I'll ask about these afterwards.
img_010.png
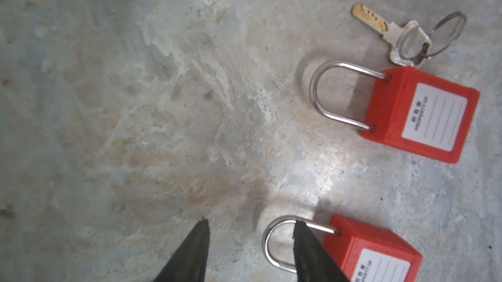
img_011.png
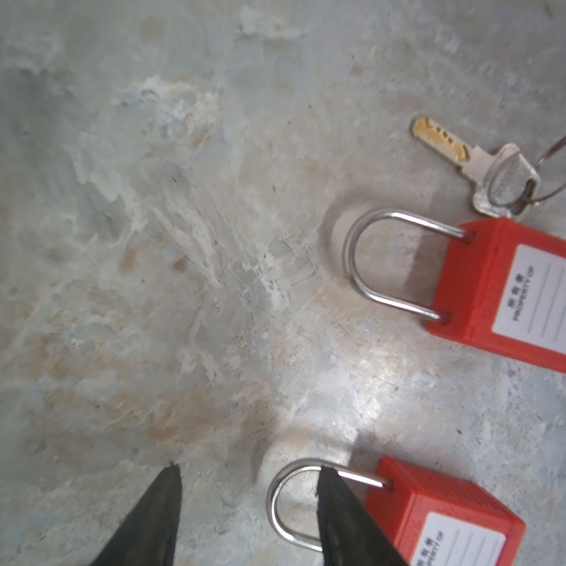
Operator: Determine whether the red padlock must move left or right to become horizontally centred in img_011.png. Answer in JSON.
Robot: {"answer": "left"}
